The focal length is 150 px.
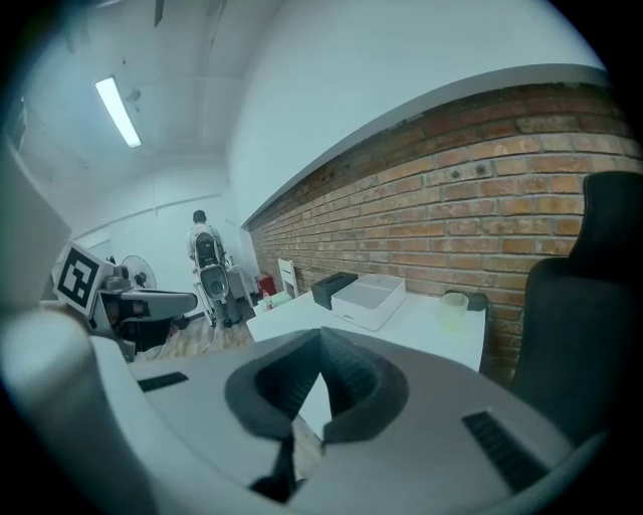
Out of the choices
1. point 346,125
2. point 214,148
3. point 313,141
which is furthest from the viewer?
point 214,148

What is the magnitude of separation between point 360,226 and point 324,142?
424mm

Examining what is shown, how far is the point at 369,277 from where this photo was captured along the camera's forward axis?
67.5cm

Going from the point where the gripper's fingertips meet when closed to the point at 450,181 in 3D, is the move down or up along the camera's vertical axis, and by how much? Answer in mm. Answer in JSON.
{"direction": "up", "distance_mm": 295}

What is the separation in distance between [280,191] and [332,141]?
2.110 ft

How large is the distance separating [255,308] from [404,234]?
4.934 feet

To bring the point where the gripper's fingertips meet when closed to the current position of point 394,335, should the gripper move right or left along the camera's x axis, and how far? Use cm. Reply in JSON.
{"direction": "right", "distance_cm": 22.7}

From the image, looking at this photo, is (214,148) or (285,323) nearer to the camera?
(285,323)

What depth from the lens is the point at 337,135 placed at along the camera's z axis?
0.50 meters

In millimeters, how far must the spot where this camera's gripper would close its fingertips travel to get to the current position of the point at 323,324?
483

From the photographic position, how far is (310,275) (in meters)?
1.25

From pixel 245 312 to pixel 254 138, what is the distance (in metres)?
2.41

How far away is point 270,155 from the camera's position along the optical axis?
0.95 metres

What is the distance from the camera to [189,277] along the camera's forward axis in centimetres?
216.1

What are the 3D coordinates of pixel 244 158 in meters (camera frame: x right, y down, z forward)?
(-0.874, -1.102, 1.444)

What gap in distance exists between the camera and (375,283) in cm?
60.2

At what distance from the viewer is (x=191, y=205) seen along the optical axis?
2.12 metres

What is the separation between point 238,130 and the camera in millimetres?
1417

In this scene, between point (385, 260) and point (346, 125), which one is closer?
point (346, 125)

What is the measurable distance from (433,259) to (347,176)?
54.4cm

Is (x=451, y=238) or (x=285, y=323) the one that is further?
(x=285, y=323)

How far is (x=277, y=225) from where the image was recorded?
5.028ft

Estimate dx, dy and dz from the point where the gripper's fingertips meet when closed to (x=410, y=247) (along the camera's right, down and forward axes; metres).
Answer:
(0.365, -0.083, 0.454)

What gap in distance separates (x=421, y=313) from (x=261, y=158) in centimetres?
146.0

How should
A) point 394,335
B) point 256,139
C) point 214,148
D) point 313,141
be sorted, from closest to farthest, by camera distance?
point 394,335
point 313,141
point 256,139
point 214,148

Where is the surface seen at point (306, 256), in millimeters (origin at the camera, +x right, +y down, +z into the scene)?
(-119, 14, 1225)

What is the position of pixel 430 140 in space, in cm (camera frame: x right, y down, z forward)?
(37.1, -39.2, 37.6)
